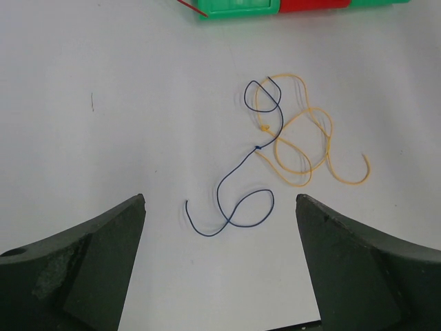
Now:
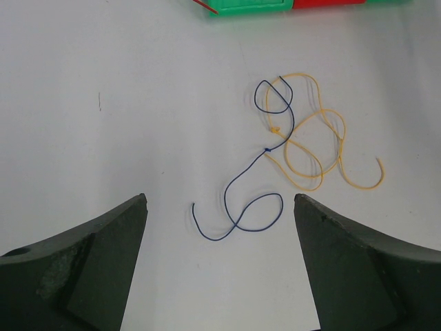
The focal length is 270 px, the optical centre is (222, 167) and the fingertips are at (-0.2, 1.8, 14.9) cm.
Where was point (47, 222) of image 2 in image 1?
[37, 224]
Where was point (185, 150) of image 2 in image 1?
[177, 149]
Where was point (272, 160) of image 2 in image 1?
[263, 157]
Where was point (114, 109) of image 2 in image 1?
[106, 110]
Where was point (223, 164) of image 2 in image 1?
[215, 162]
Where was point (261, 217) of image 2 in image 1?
[253, 213]
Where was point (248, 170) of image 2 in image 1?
[239, 167]
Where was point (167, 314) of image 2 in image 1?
[162, 310]
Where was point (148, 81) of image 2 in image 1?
[140, 82]
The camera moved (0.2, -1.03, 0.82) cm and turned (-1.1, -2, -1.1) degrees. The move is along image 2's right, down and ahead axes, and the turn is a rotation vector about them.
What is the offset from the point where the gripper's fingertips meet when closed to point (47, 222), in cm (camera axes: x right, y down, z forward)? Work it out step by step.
In image 1: (37, 224)
Lens distortion: small
With the camera's turn undone = (37, 224) rotated by (1.1, 2, 1.1) degrees = (50, 214)
Shift in y = 214 - 222 = -8 px, too small to triangulate
Depth ~ 31.6 cm
Right of the camera ~ -20.8 cm
Down from the camera ~ 6.5 cm
From the fingertips = (right, down, depth) - fingertips = (-20.8, 6.5, 31.6) - (-0.2, 1.8, 14.9) = (-20.6, 4.7, 16.7) cm
Between the fingers? no
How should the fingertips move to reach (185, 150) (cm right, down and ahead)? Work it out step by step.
In image 1: (177, 149)
Lens distortion: small
With the camera's turn undone = (177, 149) rotated by (1.1, 2, 1.1) degrees = (187, 143)
Shift in y = 143 - 150 = -7 px, too small to triangulate
Depth ~ 35.4 cm
Right of the camera = (x - centre x) * depth / focal length = (185 - 222) * 35.4 / 270 = -4.9 cm
Down from the camera = (y - centre y) * depth / focal length = (150 - 167) * 35.4 / 270 = -2.2 cm
From the fingertips = (right, down, depth) - fingertips = (-4.9, -2.2, 35.4) - (-0.2, 1.8, 14.9) = (-4.7, -4.0, 20.5) cm
Between the fingers? no
